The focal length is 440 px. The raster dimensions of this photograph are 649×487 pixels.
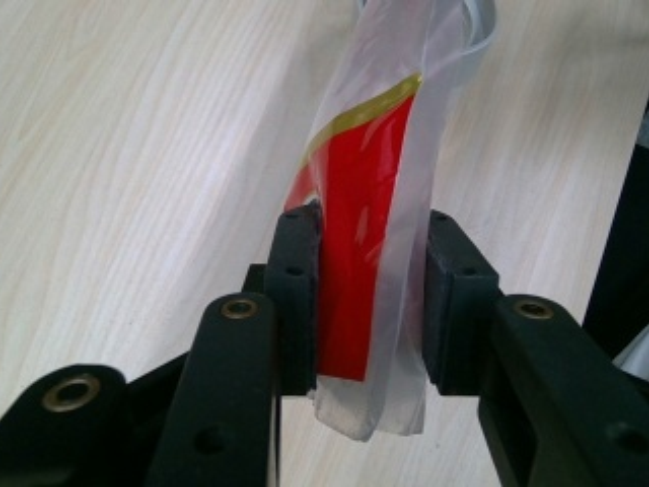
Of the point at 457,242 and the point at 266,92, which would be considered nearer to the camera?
the point at 457,242

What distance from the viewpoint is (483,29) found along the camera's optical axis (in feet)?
0.79

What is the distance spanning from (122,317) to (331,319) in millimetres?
254

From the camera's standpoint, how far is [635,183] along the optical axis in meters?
0.40

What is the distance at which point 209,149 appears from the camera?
33.0 centimetres

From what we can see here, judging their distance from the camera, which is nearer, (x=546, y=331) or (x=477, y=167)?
(x=546, y=331)

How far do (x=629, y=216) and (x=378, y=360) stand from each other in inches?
15.68

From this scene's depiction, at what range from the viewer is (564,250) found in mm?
314

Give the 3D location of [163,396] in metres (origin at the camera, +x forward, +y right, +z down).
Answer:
(0.071, -0.026, 0.025)

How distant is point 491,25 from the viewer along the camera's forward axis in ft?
0.77

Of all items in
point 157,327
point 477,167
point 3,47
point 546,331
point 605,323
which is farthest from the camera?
point 605,323

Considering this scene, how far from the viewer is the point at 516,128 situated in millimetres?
333

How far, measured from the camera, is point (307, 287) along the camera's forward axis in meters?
0.08

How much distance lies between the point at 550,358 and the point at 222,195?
11.21 inches

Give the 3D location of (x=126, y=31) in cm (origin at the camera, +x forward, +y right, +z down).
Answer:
(35.1, -15.7, -16.8)

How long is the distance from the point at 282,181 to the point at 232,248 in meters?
0.06

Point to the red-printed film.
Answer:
[362,203]

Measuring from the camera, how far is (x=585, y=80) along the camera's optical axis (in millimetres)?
342
